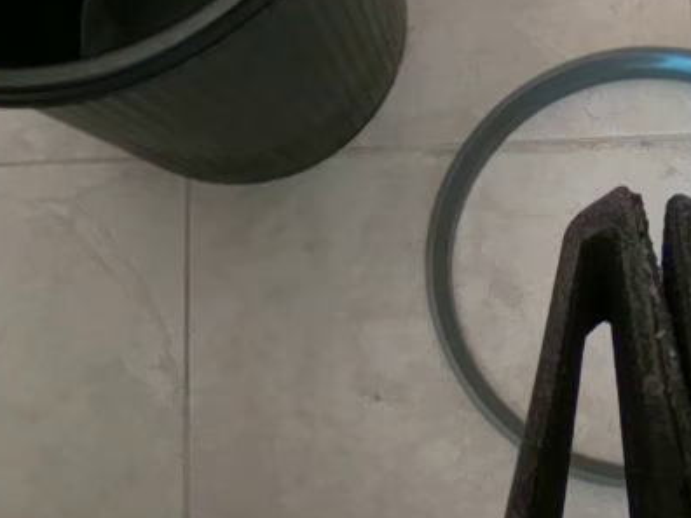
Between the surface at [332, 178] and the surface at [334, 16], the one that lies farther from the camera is the surface at [332, 178].
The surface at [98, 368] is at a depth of 698 millimeters.
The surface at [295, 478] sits 666 millimeters from the camera.
